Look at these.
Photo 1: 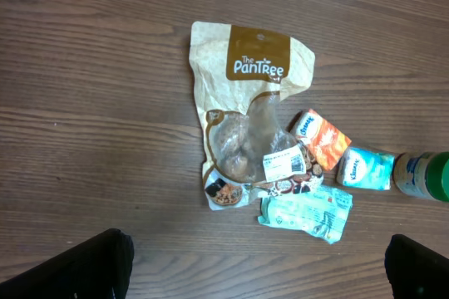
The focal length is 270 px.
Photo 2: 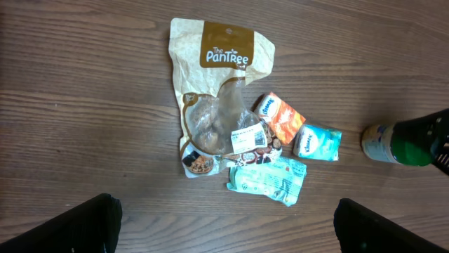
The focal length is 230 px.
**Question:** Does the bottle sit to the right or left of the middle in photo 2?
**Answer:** right

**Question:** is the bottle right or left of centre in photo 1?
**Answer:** right

